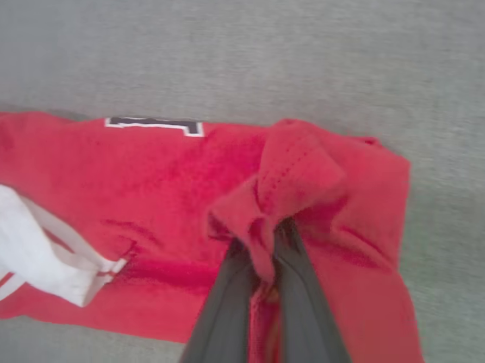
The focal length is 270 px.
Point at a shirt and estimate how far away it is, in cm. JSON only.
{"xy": [157, 168], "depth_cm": 16.3}
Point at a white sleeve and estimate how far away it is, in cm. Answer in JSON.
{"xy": [5, 243], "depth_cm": 15.6}
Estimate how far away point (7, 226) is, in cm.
15.8
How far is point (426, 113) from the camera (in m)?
0.153
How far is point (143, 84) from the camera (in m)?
0.196
